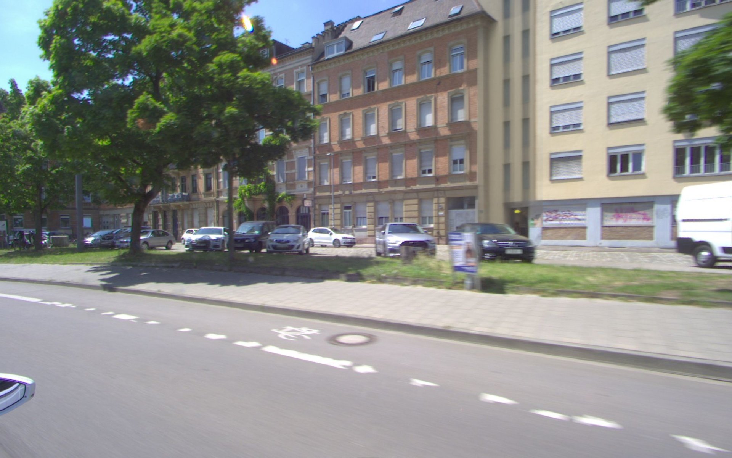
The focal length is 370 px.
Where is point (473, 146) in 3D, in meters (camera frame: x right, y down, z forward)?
(2.31, -1.86, 8.09)

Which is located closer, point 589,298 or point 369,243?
point 589,298

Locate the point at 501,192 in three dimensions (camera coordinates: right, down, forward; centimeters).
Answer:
(874, -274, 2433)

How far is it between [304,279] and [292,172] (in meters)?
24.8

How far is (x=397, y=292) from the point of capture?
8.34 m

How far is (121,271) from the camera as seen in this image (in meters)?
14.0

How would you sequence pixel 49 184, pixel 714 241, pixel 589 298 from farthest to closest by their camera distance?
pixel 49 184
pixel 714 241
pixel 589 298

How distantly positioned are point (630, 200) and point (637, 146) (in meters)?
2.83

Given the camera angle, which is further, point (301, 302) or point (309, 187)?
point (309, 187)

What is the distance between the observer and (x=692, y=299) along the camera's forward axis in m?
6.33

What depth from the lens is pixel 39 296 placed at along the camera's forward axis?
9887mm

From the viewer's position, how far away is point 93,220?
53.3 metres

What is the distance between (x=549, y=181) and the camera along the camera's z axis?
22.8 m

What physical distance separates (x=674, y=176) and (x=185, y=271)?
23990 millimetres

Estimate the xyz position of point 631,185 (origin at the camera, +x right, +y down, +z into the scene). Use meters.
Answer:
(14.63, -2.70, 20.70)

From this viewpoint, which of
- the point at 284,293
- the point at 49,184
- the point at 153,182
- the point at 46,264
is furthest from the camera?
the point at 49,184

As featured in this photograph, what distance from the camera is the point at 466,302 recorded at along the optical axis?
23.4 feet

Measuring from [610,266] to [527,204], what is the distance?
12528mm

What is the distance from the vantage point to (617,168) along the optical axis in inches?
1005

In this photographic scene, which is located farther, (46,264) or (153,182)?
(46,264)

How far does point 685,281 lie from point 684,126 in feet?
10.5

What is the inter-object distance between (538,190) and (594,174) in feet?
9.95

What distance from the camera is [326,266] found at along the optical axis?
11443 mm
